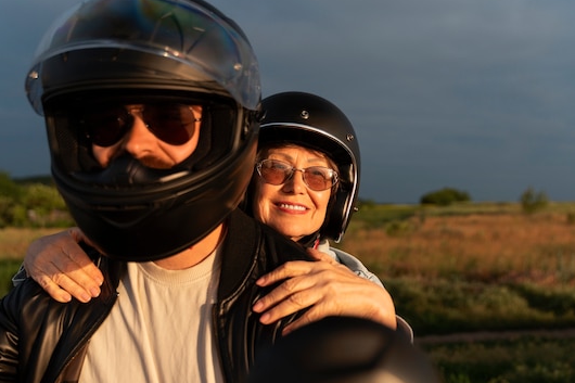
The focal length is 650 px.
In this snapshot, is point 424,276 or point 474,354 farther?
point 424,276

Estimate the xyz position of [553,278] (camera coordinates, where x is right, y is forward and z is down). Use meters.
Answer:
(6.62, 16.11, 2.16)

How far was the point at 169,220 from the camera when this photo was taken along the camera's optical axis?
1.57 metres

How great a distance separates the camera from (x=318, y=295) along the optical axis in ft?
5.15

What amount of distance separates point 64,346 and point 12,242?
79.8 feet

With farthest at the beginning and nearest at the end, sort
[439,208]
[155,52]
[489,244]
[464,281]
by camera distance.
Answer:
1. [439,208]
2. [489,244]
3. [464,281]
4. [155,52]

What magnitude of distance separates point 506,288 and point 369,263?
591 cm

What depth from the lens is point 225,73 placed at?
162 centimetres

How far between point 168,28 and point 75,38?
24 centimetres

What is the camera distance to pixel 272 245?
181 centimetres

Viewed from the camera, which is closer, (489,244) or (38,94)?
(38,94)

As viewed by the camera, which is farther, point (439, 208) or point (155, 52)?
point (439, 208)

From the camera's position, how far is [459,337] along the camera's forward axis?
10474 millimetres

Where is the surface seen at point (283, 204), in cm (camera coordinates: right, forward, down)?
(-2, 308, 6)

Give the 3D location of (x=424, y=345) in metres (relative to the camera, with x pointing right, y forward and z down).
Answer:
(2.06, 9.80, 2.31)

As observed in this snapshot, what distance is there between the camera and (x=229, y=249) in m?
1.74

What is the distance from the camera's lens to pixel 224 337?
1.61m

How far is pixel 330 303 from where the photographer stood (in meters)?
1.57

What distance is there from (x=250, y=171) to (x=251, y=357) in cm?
50

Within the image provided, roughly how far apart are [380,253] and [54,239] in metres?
20.7

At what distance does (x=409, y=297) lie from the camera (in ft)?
42.5

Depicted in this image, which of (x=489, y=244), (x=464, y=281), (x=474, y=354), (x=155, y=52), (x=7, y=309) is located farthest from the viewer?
(x=489, y=244)

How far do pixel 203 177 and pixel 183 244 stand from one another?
0.56ft
